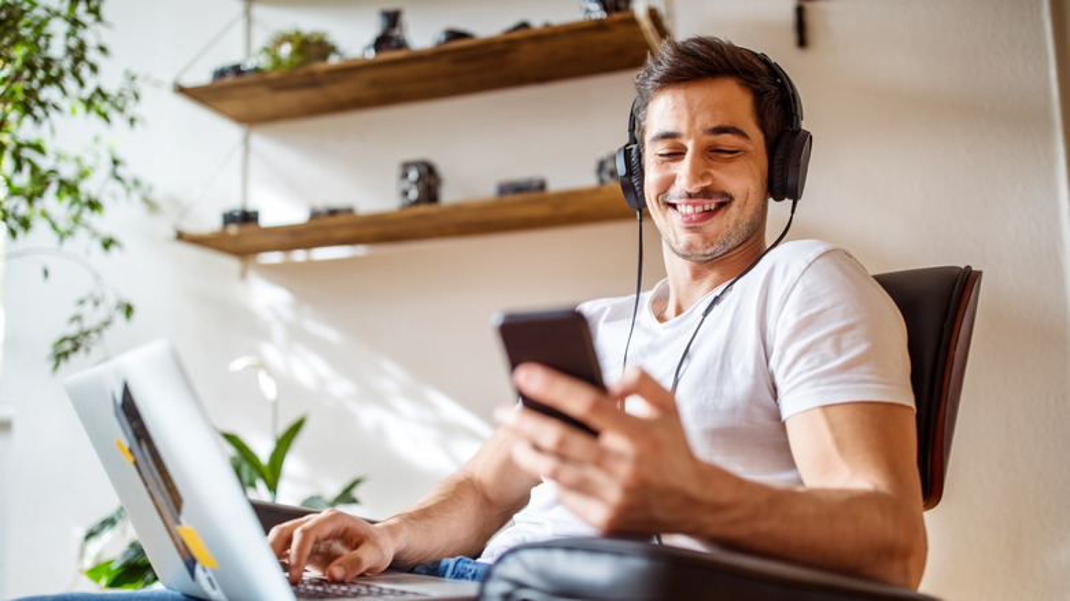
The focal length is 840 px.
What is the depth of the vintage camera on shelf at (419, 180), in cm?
241.0
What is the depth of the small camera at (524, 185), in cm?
224.2
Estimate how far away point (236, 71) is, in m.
2.498
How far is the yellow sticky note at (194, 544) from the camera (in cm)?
79.0
